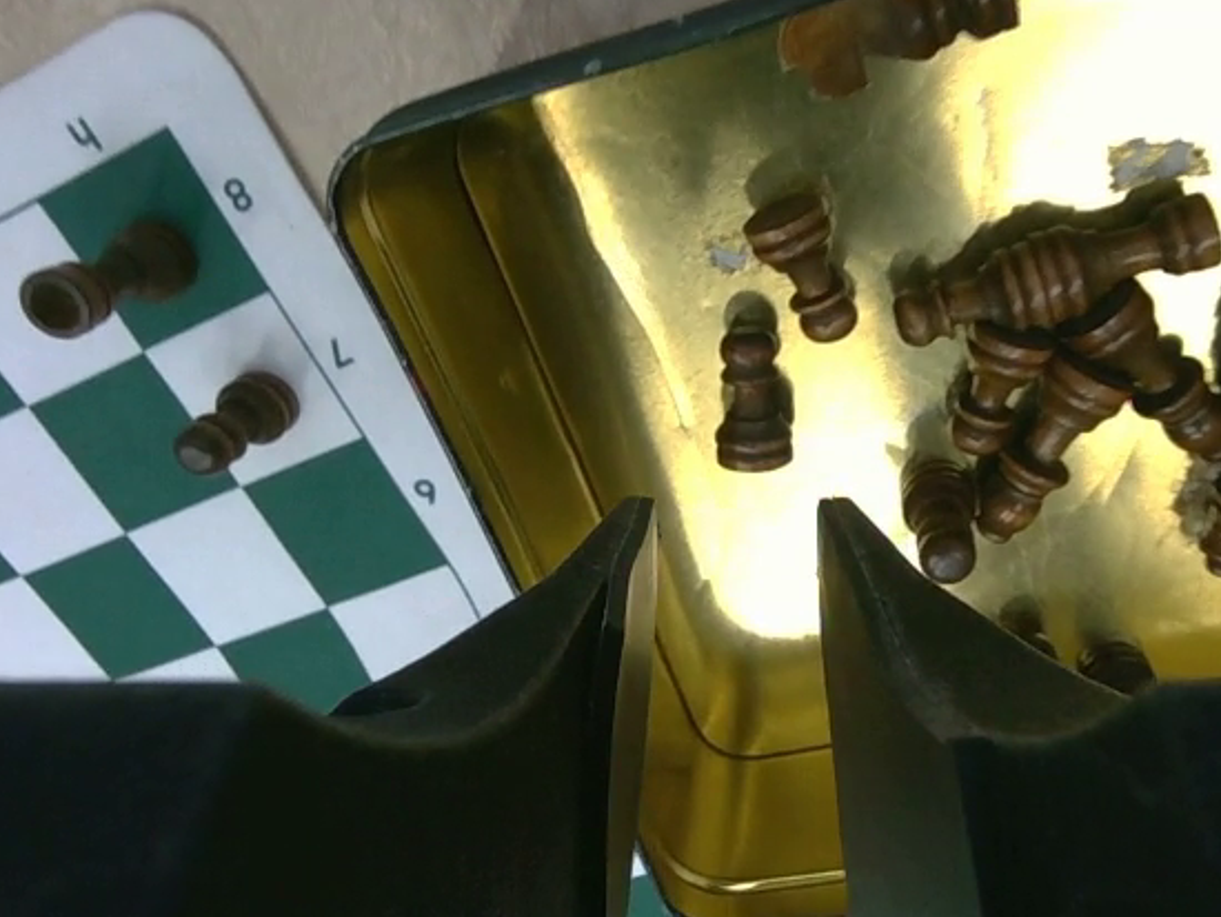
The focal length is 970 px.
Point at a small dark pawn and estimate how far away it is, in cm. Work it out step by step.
Pixel: (254, 414)
Edge pixels: (193, 471), (282, 381)
Size in pixels = sqrt((282 - 193)^2 + (471 - 381)^2) = 127 px
Physical size: about 2.7 cm
Depth = focal length * physical size / size in pixels = 970 * 2.7 / 127 = 20.6 cm
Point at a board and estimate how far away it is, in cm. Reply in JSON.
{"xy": [12, 547], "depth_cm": 24.2}
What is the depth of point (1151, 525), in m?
0.208
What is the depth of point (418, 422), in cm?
21.4
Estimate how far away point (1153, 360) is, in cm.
17.7
